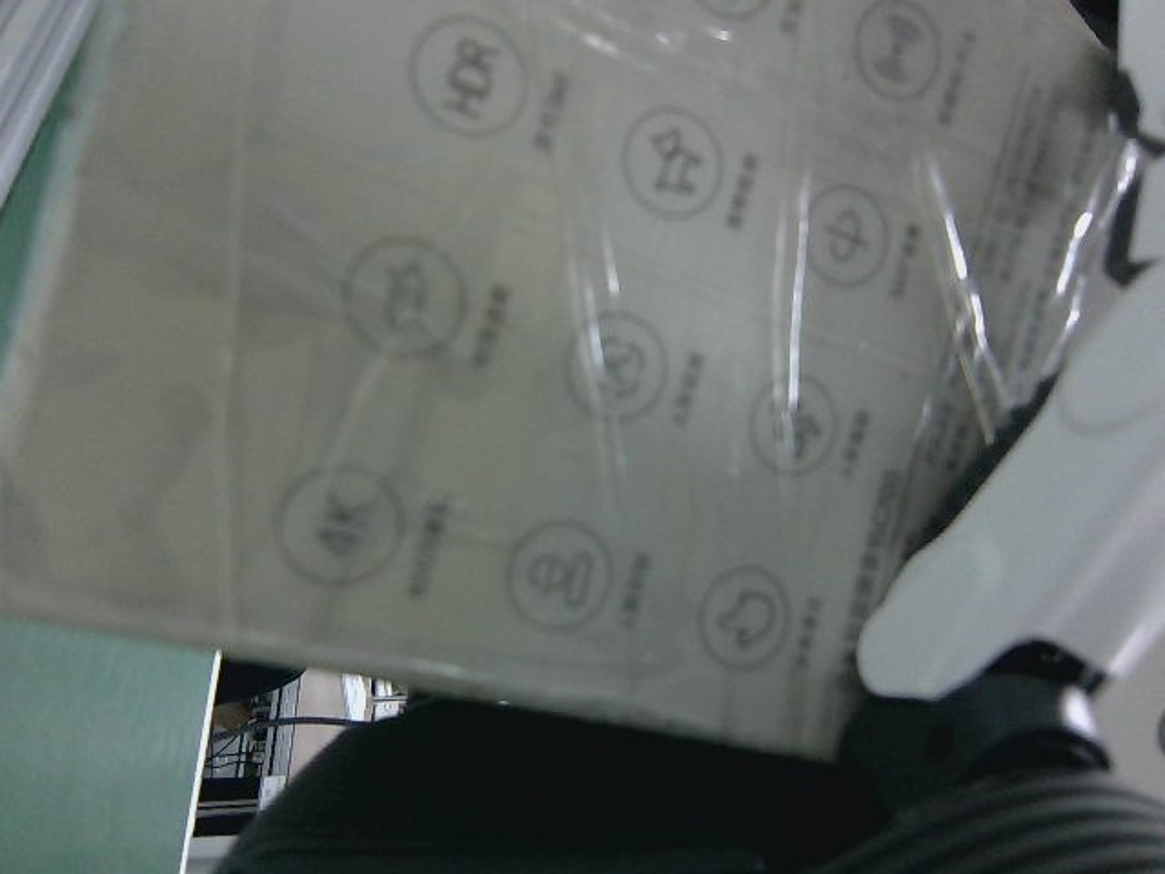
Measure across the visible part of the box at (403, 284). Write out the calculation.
Physical size ≈ 10.4 cm
Endpoints: (44, 220), (1029, 396)
Apparent size = √((1029 - 44)² + (396 - 220)²) = 1001 px
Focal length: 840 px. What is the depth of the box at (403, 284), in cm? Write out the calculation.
Depth = focal length × physical size / apparent size = 840 × 10.4 / 1001 = 8.7 cm
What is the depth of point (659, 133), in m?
0.085
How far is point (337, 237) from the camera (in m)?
0.076
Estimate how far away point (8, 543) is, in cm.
7.0
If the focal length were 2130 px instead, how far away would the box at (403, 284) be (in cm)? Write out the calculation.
Depth = focal length × physical size / apparent size = 2130 × 10.4 / 1001 = 22.1 cm
